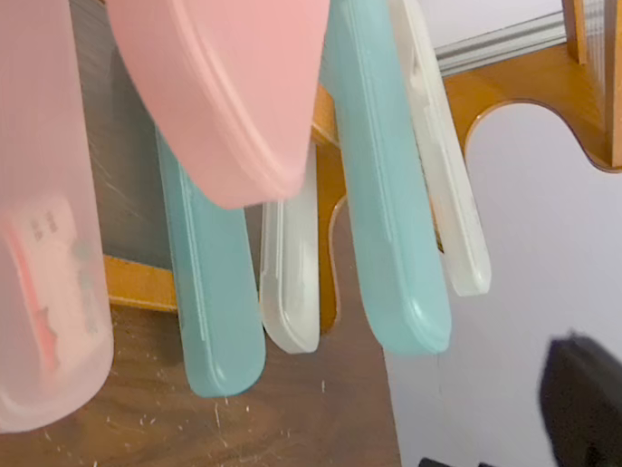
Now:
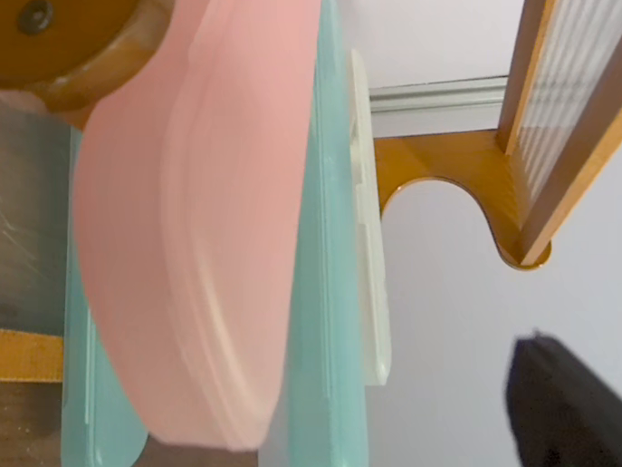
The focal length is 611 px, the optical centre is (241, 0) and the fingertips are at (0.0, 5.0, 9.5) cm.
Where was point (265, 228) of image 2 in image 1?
[276, 46]
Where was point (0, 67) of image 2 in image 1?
out of view
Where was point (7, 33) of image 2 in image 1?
out of view
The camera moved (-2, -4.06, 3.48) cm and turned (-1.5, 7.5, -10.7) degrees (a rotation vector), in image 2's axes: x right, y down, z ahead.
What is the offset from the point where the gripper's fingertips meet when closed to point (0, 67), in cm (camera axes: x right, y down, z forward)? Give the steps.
Same point in image 1: out of view, so can't triangulate
Estimated depth ≈ 10.1 cm
Right of the camera = (x - centre x) × depth / focal length = (0 - 241) × 10.1 / 611 = -4.0 cm
Down from the camera = (y - centre y) × depth / focal length = (67 - 0) × 10.1 / 611 = 1.1 cm
Offset = (right, down, depth) - fingertips = (-4.0, 1.1, 10.1) - (0.0, 5.0, 9.5) = (-4.0, -3.9, 0.6) cm
Between the fingers? no
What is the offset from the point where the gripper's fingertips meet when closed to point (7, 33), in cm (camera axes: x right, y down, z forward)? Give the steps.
Same point in image 1: out of view, so can't triangulate
Estimated depth ≈ 10.3 cm
Right of the camera = (x - centre x) × depth / focal length = (7 - 241) × 10.3 / 611 = -3.9 cm
Down from the camera = (y - centre y) × depth / focal length = (33 - 0) × 10.3 / 611 = 0.6 cm
Offset = (right, down, depth) - fingertips = (-3.9, 0.6, 10.3) - (0.0, 5.0, 9.5) = (-3.9, -4.4, 0.8) cm
Between the fingers? no
